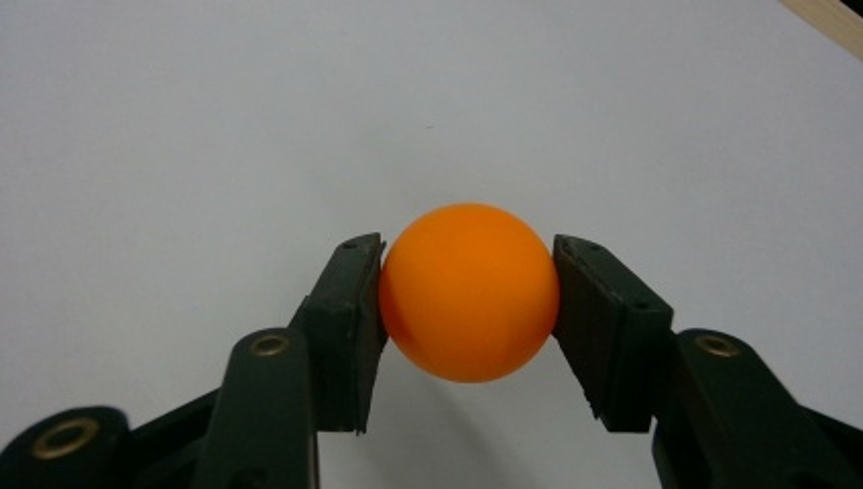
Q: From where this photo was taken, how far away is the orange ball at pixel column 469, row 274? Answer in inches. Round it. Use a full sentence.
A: From the viewpoint of this photo, the orange ball at pixel column 469, row 274 is 3 in away.
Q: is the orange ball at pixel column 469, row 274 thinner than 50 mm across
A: yes
